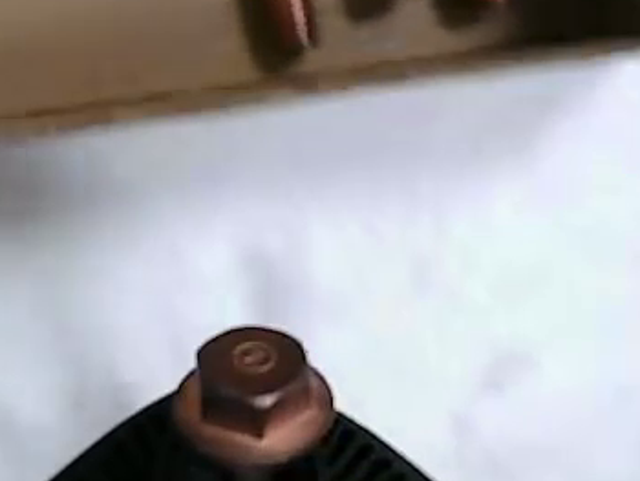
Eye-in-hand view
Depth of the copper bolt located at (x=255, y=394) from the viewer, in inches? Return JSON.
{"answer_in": 4.4}
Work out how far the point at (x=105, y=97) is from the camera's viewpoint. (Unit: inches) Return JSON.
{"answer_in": 6.8}
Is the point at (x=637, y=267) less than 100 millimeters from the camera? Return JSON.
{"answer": false}
